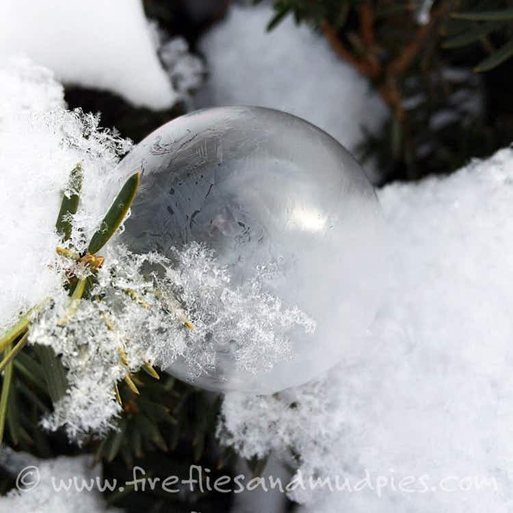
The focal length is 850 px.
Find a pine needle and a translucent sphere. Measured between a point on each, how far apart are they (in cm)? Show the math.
Pine needle: at (74, 302), depth ≈ 15.5 cm
Translucent sphere: at (266, 228), depth ≈ 15.6 cm
Gap in the image plane ≈ 3.8 cm
Depth gap = 15.6 - 15.5 = 0.1 cm
Distance = sqrt(gap in the image plane^2 + depth gap^2) = sqrt(3.8^2 + 0.1^2) = 3.8 cm
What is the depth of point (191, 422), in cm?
21.7
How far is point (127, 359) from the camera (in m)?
0.160
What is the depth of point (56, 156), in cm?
16.2
